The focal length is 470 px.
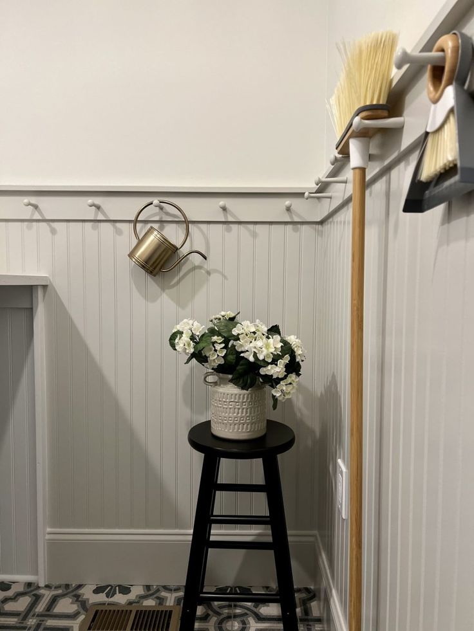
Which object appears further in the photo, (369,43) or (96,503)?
(96,503)

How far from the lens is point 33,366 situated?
158 cm

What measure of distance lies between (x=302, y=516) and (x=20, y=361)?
108cm

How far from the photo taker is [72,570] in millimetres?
1581

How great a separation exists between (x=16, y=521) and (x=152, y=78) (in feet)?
5.08

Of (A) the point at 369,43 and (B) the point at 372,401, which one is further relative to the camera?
(B) the point at 372,401

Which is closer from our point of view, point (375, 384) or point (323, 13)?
point (375, 384)

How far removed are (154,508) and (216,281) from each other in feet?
2.60

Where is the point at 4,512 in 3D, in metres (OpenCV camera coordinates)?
(-0.79, 0.67, 1.62)

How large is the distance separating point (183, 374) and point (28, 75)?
1091mm

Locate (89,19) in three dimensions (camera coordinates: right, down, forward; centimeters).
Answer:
(-47, -95, 151)

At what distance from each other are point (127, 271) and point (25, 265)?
1.10 ft

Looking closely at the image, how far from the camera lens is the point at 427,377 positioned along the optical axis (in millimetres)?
653

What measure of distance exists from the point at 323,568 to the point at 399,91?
1.31 metres

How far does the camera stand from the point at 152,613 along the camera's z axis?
143 centimetres

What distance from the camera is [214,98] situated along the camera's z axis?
1.53m

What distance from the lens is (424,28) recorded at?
2.30 feet

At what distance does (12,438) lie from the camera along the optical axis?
1.60 m

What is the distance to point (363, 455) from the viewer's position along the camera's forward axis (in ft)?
3.20

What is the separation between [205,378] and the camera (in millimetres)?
1321

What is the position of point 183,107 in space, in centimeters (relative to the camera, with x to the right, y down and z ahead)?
(-17, -67, 153)

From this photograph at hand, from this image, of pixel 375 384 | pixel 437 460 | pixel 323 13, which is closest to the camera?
pixel 437 460

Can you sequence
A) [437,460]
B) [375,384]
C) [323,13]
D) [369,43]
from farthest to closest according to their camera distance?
[323,13] > [375,384] > [369,43] > [437,460]
